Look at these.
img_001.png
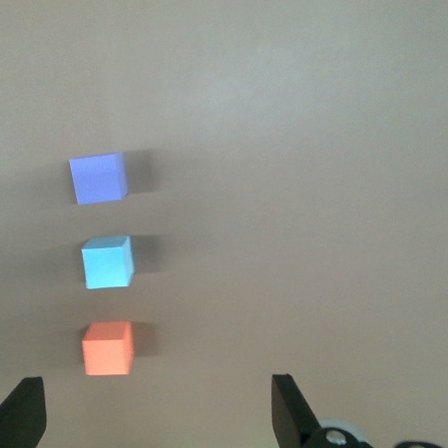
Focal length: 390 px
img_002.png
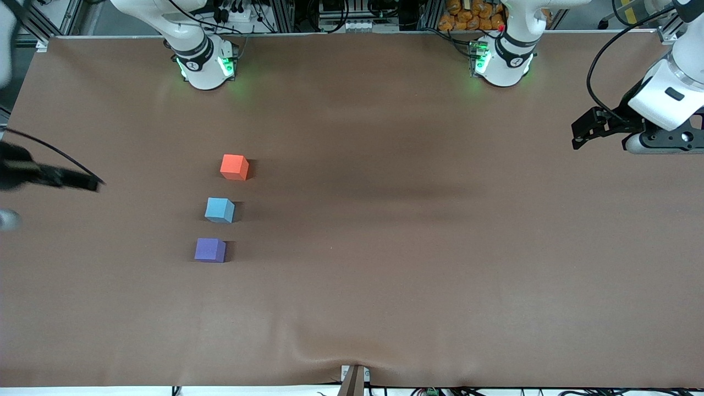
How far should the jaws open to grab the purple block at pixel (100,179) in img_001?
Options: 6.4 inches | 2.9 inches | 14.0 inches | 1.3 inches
2.9 inches
